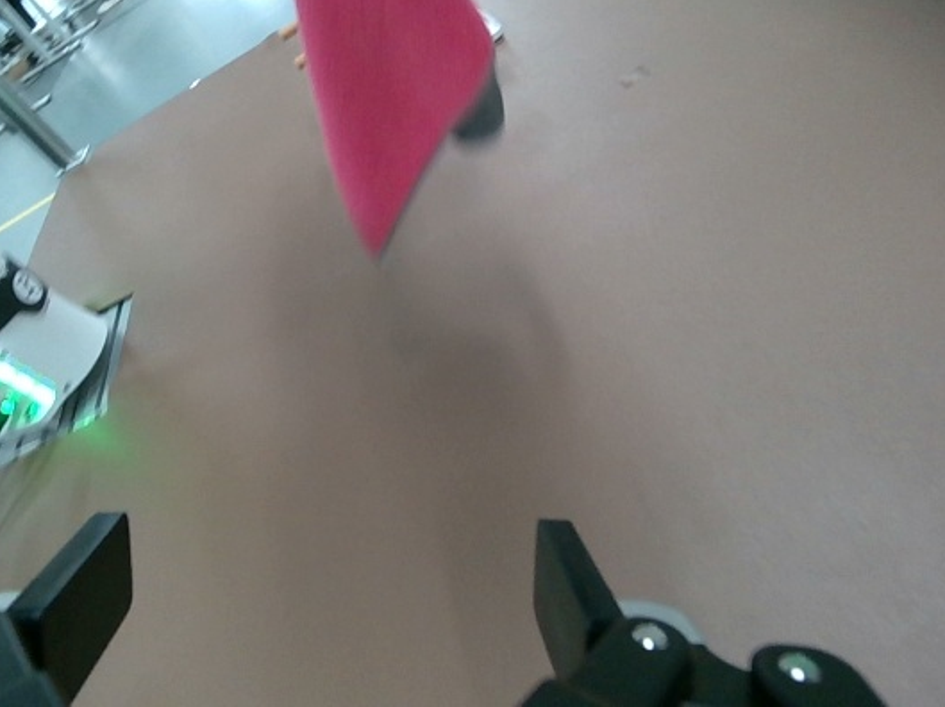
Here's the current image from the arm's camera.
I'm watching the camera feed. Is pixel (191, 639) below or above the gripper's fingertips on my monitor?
below

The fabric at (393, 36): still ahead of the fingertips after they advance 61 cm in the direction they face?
no

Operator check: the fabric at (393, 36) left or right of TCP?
right

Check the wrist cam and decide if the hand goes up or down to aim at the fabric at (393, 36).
up

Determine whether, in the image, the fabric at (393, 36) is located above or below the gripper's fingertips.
above

